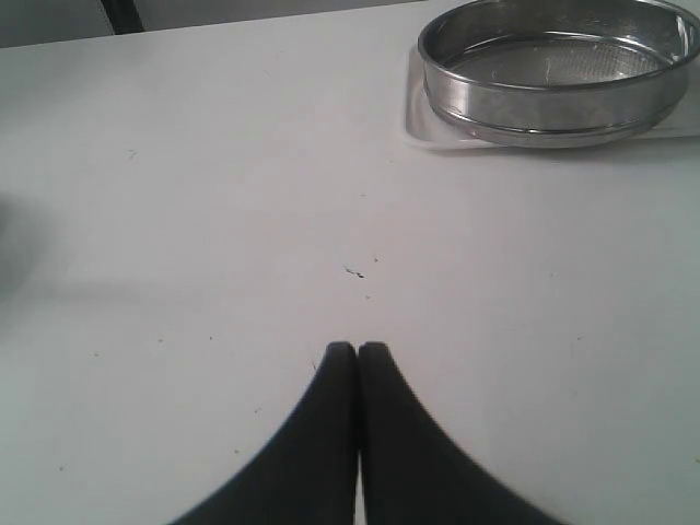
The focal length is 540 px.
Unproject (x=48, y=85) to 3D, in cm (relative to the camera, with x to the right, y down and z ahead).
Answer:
(-33.6, -17.1, 61.0)

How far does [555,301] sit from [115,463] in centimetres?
23.3

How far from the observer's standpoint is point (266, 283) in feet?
1.081

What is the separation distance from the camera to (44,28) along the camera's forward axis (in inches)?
32.60

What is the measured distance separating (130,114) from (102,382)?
1.061 ft

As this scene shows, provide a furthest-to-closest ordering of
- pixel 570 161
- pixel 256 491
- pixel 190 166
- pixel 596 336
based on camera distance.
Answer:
pixel 190 166, pixel 570 161, pixel 596 336, pixel 256 491

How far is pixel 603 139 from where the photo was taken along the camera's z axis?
367 millimetres

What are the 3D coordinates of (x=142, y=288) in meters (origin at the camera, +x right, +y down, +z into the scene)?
(-0.129, 0.031, 0.340)

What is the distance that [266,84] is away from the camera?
1.776ft

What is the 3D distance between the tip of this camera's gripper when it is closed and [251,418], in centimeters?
15.9

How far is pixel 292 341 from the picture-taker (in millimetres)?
293

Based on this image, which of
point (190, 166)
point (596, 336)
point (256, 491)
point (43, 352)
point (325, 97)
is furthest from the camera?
point (325, 97)

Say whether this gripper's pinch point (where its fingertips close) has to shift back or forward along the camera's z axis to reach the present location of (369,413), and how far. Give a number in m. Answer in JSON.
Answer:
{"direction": "back", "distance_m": 0.033}

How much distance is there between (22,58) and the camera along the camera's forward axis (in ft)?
2.256

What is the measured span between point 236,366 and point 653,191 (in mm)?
280

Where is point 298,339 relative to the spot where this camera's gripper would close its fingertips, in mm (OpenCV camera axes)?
(-29, 23, 174)

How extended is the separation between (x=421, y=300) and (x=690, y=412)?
13.3cm

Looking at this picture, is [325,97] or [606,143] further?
[325,97]

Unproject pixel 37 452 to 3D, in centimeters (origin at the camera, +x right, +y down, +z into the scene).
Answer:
(-14.9, 10.2, 26.0)

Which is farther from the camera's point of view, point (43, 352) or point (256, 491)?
point (43, 352)

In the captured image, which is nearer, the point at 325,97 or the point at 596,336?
the point at 596,336

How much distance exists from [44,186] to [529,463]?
418 mm

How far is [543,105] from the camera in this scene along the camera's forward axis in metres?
0.351

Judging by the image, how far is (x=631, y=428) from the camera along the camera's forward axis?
23.4 centimetres

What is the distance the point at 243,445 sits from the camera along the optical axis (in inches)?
9.87

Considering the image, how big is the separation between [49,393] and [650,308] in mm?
316

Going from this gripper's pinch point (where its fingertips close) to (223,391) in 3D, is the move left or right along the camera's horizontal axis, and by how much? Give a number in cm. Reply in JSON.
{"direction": "left", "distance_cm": 6.5}
